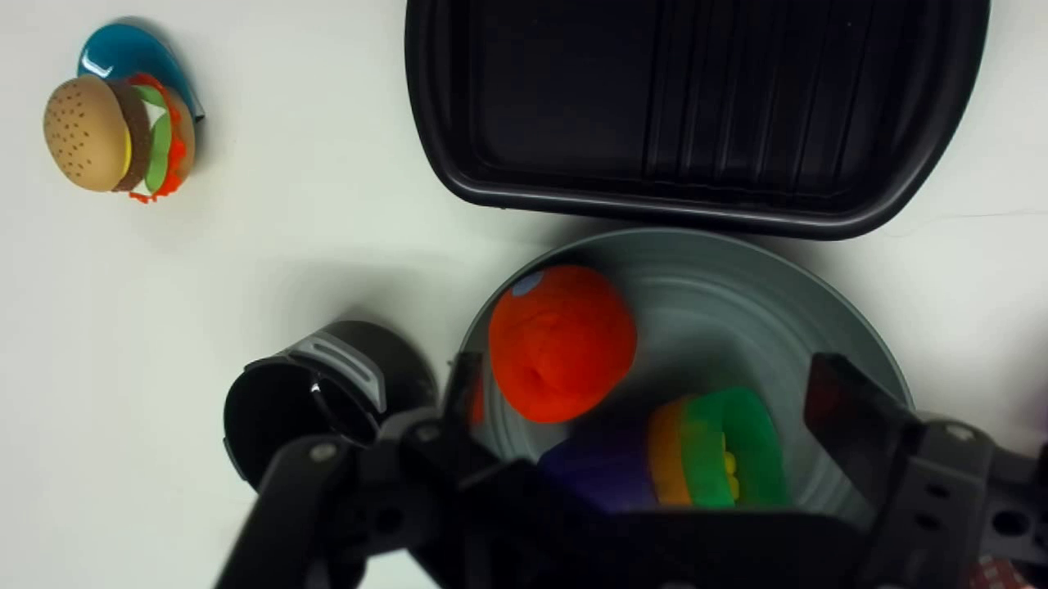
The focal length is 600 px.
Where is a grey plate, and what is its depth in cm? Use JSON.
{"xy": [728, 318], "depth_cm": 32.9}
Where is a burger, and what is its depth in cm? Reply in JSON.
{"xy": [124, 135], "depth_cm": 35.9}
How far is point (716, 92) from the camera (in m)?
0.297
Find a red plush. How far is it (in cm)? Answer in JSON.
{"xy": [563, 343], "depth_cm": 28.5}
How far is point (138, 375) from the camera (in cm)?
51.0
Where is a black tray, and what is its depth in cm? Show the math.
Position in the image: (697, 107)
Edges: (414, 120), (960, 120)
Size in the image = 960 - 414 = 546 px
Physical size ≈ 25.0 cm
Depth = focal length * physical size / size in the image = 600 * 25.0 / 546 = 27.5 cm
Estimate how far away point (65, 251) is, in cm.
48.9
